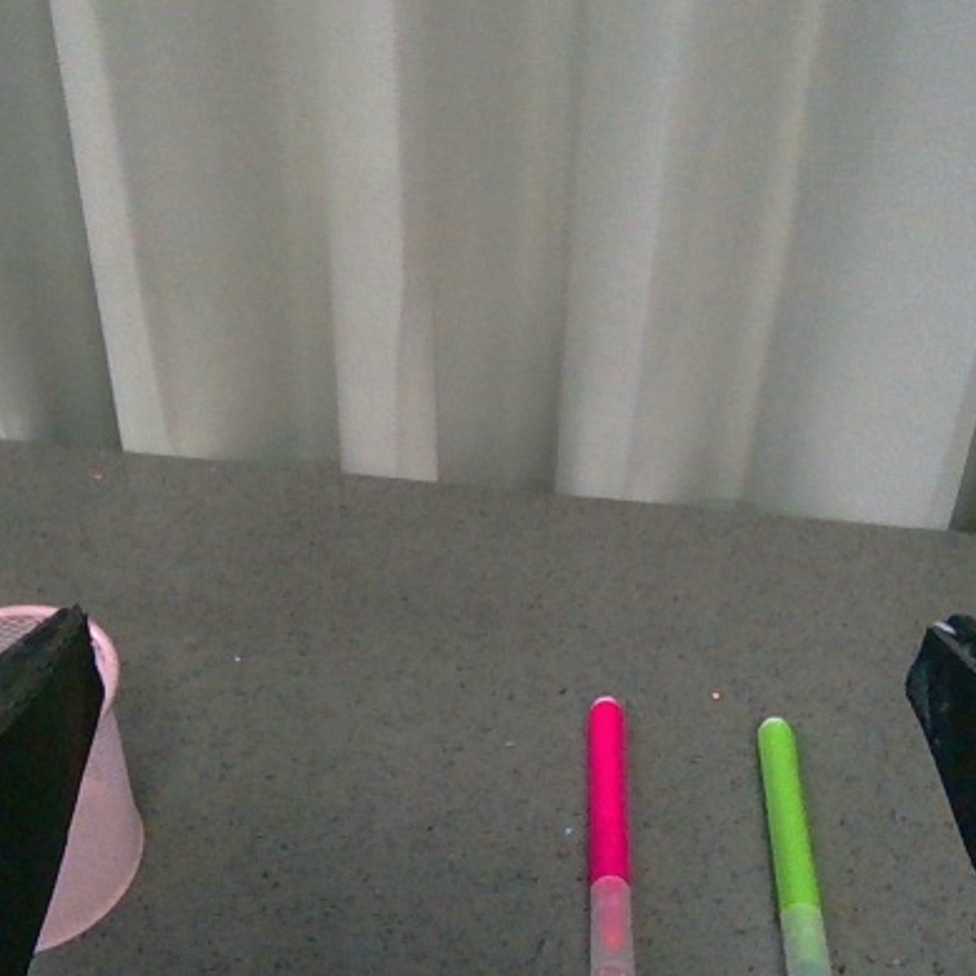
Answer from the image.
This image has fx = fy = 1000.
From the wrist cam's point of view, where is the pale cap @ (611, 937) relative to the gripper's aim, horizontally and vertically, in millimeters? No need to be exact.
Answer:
67 mm to the right and 281 mm down
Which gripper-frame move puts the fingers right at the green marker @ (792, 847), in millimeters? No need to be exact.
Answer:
144 mm to the right, 275 mm down and 181 mm forward
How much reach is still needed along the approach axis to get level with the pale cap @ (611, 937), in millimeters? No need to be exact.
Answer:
147 mm
